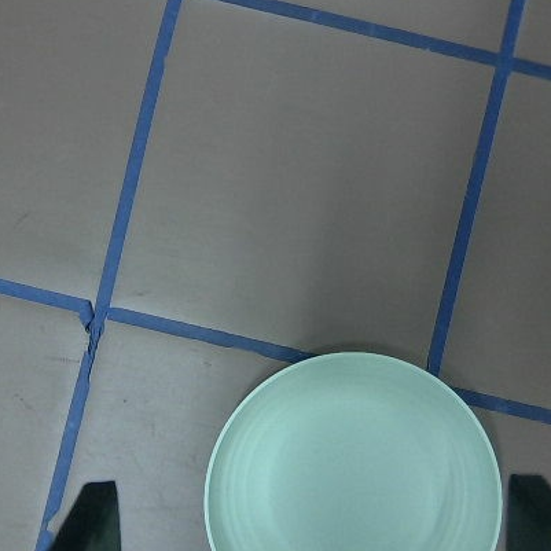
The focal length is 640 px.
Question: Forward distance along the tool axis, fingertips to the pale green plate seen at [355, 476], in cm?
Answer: 27.8 centimetres

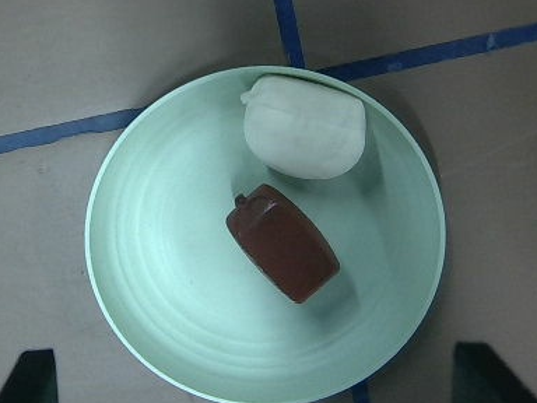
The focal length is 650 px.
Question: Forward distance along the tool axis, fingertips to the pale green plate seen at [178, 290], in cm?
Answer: 22.2 centimetres

